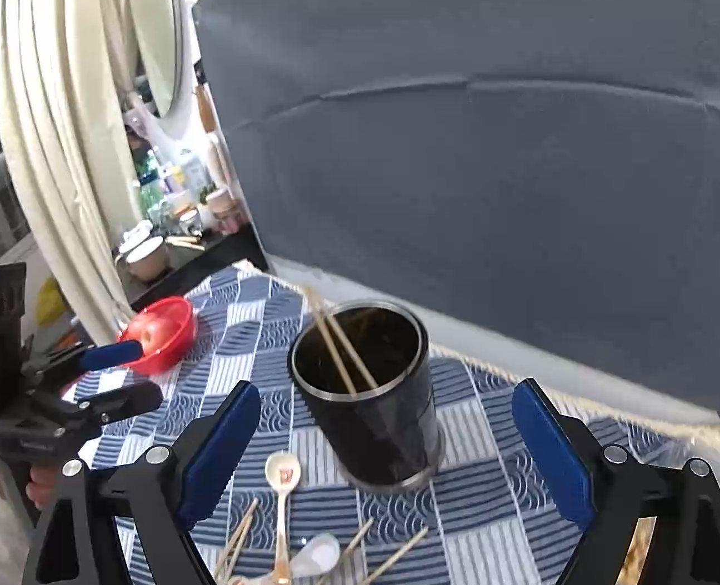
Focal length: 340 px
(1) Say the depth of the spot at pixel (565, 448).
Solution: Depth: 0.070 m.
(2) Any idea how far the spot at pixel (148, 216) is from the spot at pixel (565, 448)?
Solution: I'd say 1.301 m.
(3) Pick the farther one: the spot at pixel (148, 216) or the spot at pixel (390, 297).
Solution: It would be the spot at pixel (148, 216).
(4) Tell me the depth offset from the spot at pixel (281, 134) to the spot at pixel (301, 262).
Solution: About 0.194 m.
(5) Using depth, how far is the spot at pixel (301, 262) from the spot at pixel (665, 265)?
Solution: Close to 0.616 m.
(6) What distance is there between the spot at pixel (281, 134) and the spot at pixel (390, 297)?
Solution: Just about 0.316 m.
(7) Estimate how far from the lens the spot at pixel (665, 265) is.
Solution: The camera is 0.207 m from the spot at pixel (665, 265).
